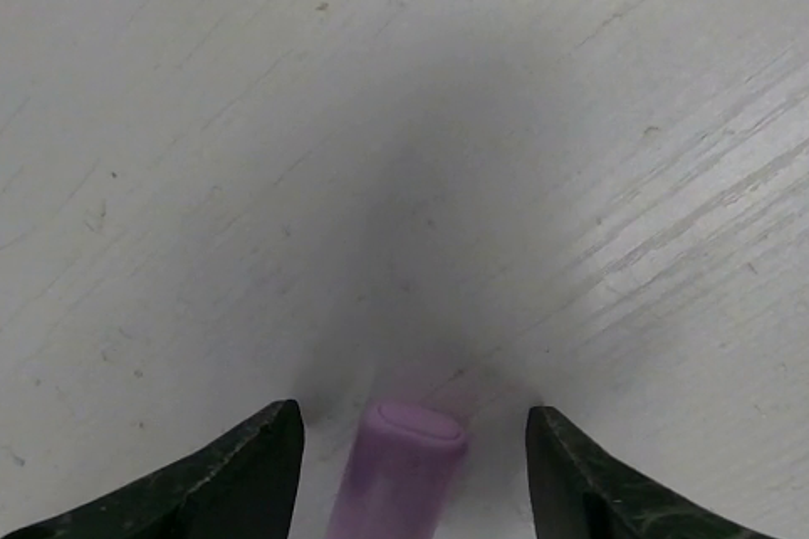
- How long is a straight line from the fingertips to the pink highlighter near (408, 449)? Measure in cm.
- 1.4 centimeters
